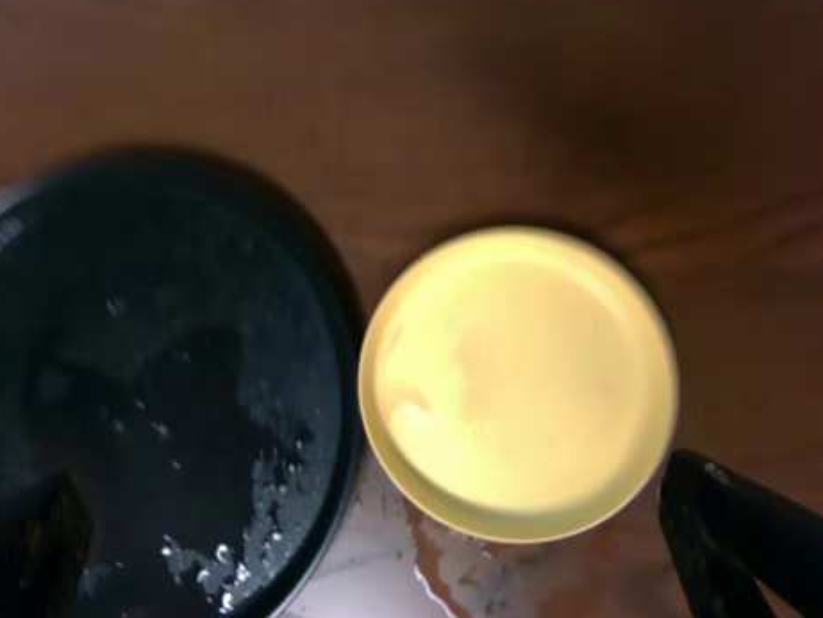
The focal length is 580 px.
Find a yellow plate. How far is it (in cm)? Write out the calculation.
Pixel: (518, 363)
Endpoints: (359, 384), (675, 384)
Span in pixels = 675 − 359 = 316 px
Real span ≈ 19.1 cm
Distance = focal length × real span ÷ span in pixels = 580 × 19.1 ÷ 316 = 35.1 cm
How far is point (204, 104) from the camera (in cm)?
44.5
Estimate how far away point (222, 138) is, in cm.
43.9
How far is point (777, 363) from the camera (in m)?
0.355
